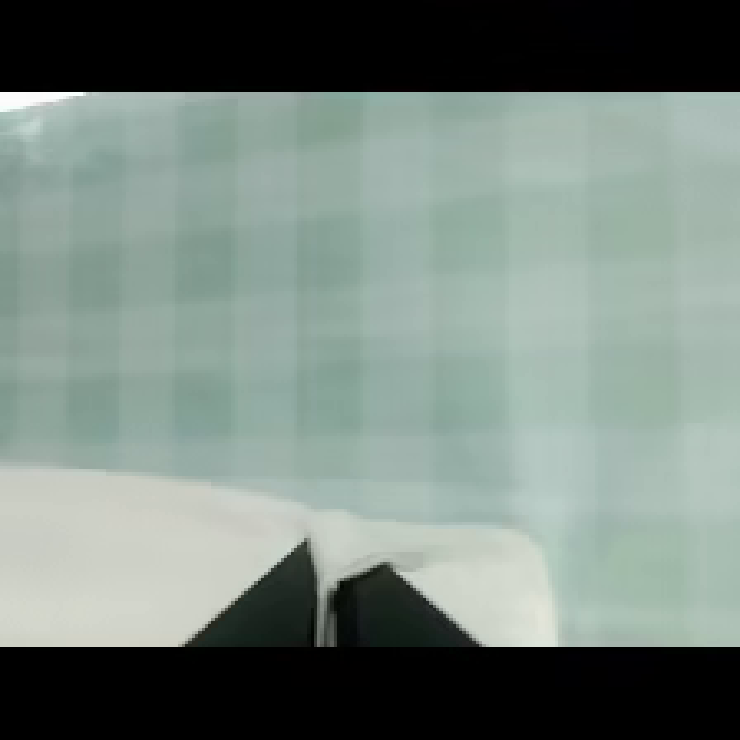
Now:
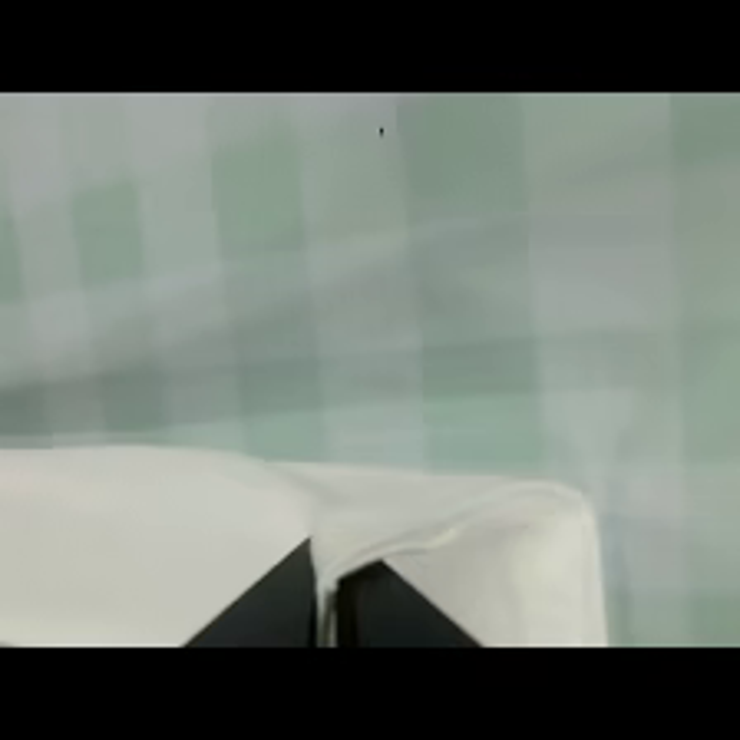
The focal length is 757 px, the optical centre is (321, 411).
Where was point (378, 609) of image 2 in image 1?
on the gripper
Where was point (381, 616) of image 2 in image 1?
on the gripper
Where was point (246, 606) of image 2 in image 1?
on the gripper
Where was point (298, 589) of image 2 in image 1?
on the gripper
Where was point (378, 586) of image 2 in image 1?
on the gripper
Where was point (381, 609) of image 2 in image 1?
on the gripper
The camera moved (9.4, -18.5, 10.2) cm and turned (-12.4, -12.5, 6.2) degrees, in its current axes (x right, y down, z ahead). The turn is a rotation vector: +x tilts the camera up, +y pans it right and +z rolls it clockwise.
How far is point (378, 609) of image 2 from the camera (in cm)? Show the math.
In image 1: it moves with the camera, so can't triangulate
Depth by eye ≈ 14.8 cm
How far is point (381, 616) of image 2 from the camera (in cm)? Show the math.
In image 1: it moves with the camera, so can't triangulate
Depth by eye ≈ 14.5 cm
